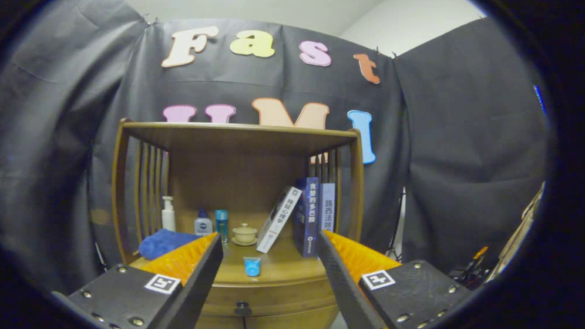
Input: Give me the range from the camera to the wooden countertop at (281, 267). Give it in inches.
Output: Maybe 16.8 in.
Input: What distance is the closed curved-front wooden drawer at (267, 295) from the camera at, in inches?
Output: Maybe 12.4 in.
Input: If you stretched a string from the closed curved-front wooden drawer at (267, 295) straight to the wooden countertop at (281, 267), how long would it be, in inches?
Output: approx 4.5 in
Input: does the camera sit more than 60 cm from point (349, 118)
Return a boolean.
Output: True
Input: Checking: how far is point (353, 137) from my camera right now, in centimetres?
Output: It's 45.4 cm away.
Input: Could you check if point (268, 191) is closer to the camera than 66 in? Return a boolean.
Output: True
